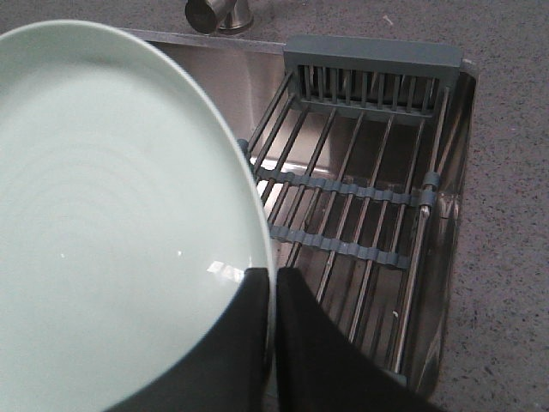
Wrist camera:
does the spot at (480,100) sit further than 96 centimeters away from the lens No.
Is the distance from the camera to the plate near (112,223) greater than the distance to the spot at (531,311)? No.
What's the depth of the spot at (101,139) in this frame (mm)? 179 millimeters.
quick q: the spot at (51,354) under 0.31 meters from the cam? Yes.
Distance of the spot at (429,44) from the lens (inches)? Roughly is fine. 18 inches.
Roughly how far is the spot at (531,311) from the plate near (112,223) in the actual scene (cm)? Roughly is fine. 25 centimeters.
